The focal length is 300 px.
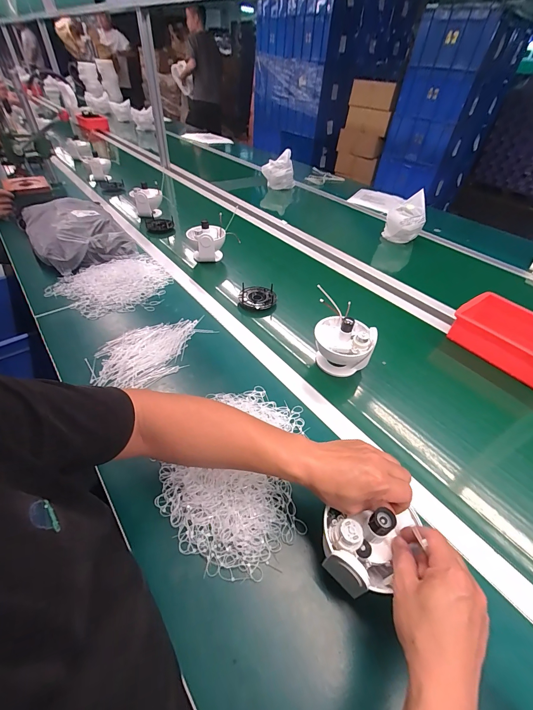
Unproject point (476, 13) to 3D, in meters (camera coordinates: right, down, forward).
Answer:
(1.243, -2.021, 1.776)

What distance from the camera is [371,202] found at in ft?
4.935

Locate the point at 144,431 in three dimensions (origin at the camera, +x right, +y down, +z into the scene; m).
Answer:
(-0.144, 0.090, 0.356)

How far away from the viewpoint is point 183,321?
711 millimetres

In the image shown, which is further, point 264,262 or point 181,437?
point 264,262

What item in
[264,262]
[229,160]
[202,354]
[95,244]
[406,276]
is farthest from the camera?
[229,160]

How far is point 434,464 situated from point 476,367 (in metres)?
0.326

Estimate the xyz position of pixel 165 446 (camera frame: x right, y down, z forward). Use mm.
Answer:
(-122, 110, 362)

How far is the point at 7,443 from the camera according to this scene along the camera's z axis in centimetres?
22.8

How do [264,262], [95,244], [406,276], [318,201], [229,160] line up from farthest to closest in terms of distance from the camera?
1. [229,160]
2. [318,201]
3. [406,276]
4. [264,262]
5. [95,244]

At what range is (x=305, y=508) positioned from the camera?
17.03 inches

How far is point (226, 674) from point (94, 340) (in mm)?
603

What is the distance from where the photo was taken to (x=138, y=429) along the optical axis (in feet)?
1.159

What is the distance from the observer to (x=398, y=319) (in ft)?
2.785

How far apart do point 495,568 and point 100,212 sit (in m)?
1.239

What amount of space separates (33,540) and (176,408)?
174 mm

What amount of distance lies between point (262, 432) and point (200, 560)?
0.610 feet

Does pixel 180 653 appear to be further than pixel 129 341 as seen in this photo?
No

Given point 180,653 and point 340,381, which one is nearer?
point 180,653

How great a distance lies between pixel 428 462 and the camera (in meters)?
0.530

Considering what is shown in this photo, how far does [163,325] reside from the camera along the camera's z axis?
0.701 m

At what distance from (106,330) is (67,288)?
207mm

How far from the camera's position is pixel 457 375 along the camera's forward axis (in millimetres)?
737
